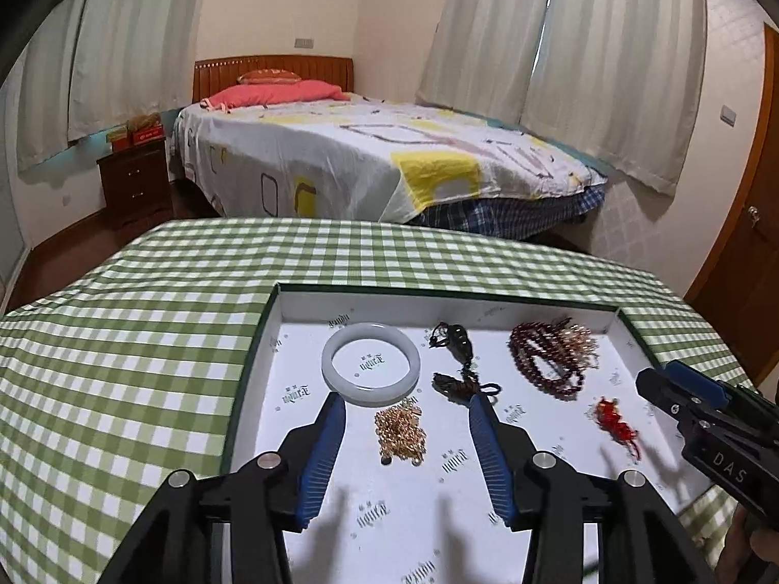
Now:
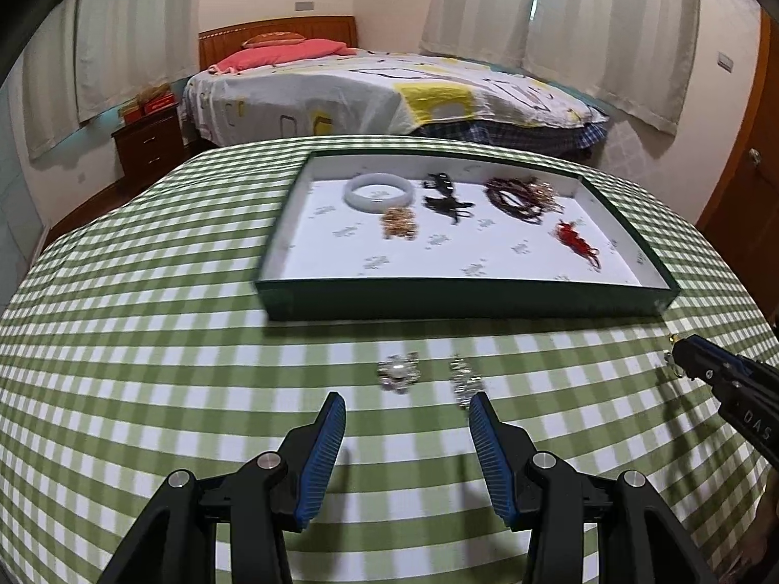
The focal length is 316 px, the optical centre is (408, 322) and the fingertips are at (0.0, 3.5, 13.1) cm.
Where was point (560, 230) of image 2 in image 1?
[600, 410]
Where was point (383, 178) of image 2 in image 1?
[378, 331]
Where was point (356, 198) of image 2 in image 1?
[339, 379]
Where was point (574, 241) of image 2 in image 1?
[615, 426]
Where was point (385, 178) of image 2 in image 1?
[380, 332]
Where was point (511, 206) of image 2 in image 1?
[546, 379]
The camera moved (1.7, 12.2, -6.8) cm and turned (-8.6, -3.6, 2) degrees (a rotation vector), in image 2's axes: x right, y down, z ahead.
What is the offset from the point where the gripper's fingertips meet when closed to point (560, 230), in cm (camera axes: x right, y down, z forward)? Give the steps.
Same point in image 1: (600, 410)
Lens distortion: too large to triangulate
Depth ≈ 27.2 cm
Right of the camera ≈ 14.7 cm
Down from the camera ≈ -8.9 cm
Offset = (right, down, depth) - fingertips = (14.7, -8.9, 27.2) - (0.0, 3.5, 13.1) = (14.7, -12.4, 14.1) cm
Is that point where the fingertips would close? no
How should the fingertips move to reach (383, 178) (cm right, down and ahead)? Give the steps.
Same point in image 1: (378, 331)
Lens distortion: too large to triangulate
Depth ≈ 30.6 cm
Right of the camera ≈ -2.6 cm
Down from the camera ≈ -15.1 cm
Offset = (right, down, depth) - fingertips = (-2.6, -15.1, 30.6) - (0.0, 3.5, 13.1) = (-2.6, -18.6, 17.5) cm
Is that point where the fingertips would close? no
